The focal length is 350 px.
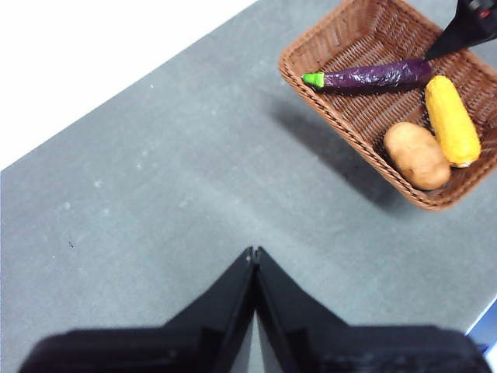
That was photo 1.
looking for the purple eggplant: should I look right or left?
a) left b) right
b) right
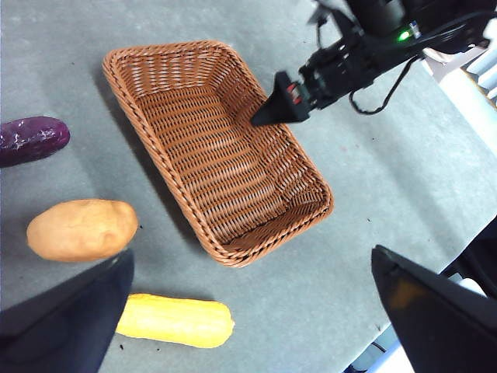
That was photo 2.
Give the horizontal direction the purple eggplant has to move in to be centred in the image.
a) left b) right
b) right
